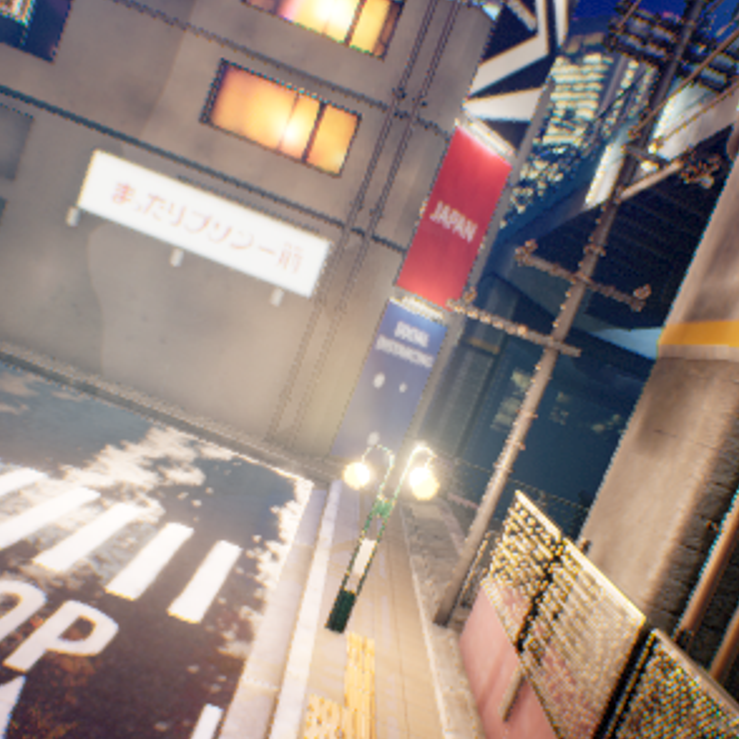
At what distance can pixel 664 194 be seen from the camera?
20.6 m

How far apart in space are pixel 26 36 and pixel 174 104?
398cm

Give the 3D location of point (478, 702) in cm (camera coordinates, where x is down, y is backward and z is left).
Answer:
(362, -843, -118)

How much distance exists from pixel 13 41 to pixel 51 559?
1698cm

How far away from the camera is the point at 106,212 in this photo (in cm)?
2022

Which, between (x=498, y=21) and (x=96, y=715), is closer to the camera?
(x=96, y=715)

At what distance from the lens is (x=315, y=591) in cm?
1032

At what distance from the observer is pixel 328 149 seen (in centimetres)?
2101

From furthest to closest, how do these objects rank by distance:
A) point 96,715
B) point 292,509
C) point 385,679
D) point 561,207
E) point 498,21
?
1. point 561,207
2. point 498,21
3. point 292,509
4. point 385,679
5. point 96,715

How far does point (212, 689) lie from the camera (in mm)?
7190

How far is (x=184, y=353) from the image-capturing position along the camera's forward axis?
67.5ft

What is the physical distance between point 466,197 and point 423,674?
50.1 ft

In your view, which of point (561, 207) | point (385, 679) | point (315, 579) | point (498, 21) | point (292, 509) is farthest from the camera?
point (561, 207)

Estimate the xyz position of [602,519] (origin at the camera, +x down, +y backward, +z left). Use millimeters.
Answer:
(2167, -11346, -3322)

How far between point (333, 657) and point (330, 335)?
12.4 m

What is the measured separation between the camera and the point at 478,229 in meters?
22.5

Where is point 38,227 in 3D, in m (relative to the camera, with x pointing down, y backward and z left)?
(-3.46, -20.46, 8.25)

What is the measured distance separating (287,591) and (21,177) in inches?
576

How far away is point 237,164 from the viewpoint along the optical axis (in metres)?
20.4

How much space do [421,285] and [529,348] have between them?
49644mm

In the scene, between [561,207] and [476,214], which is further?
[561,207]

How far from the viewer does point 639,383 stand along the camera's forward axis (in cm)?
7591

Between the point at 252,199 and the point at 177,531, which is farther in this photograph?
the point at 252,199
